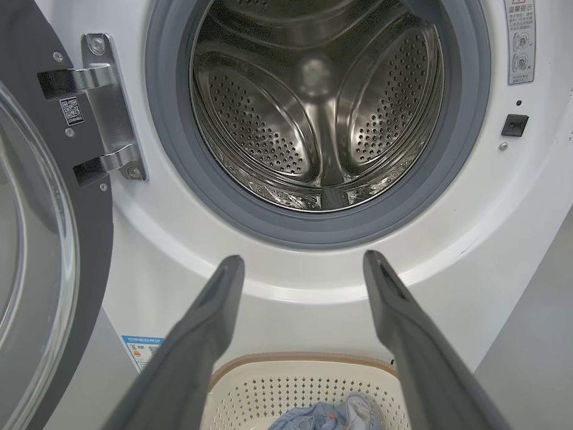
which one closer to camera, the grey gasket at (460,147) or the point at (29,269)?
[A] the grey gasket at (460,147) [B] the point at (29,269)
[B] the point at (29,269)
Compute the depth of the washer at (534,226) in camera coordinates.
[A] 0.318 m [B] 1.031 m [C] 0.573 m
[A] 0.318 m
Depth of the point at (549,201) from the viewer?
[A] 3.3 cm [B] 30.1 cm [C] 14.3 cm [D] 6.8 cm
[B] 30.1 cm
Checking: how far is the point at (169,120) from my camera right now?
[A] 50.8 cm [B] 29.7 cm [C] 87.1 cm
[B] 29.7 cm
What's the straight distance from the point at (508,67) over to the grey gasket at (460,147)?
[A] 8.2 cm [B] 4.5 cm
[A] 8.2 cm
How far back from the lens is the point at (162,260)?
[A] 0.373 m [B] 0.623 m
[A] 0.373 m
